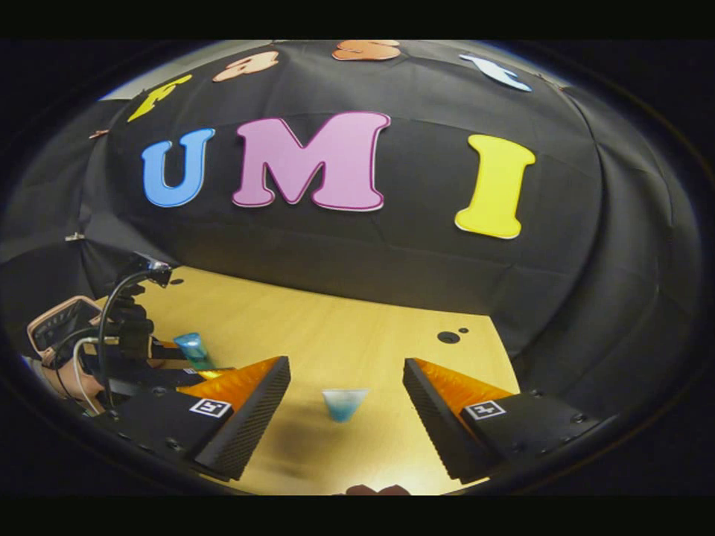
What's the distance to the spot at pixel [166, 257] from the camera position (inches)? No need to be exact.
about 25 inches
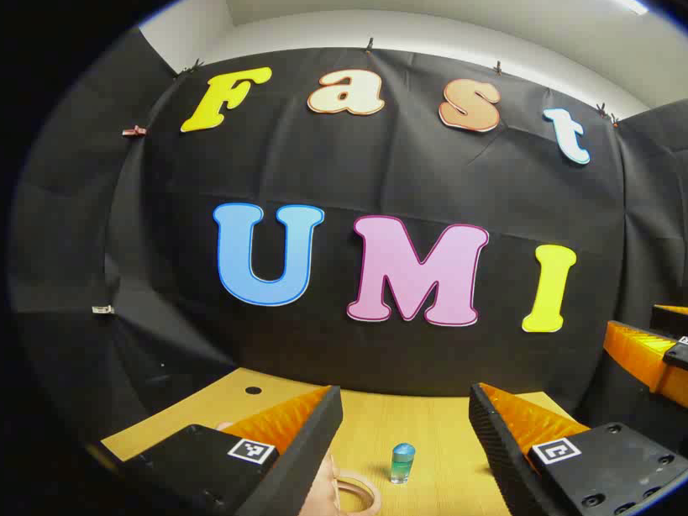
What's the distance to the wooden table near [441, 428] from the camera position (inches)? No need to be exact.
about 22 inches
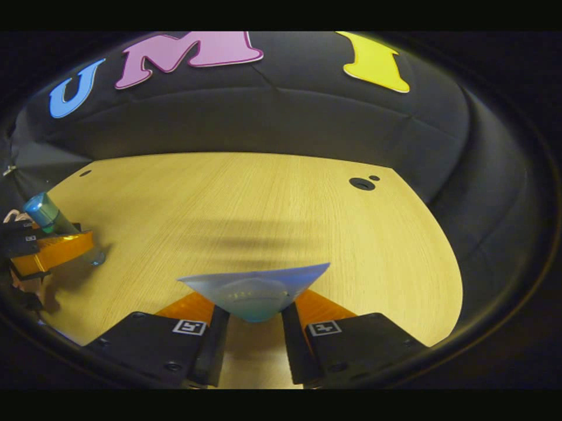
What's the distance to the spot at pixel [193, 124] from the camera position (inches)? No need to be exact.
about 15 inches
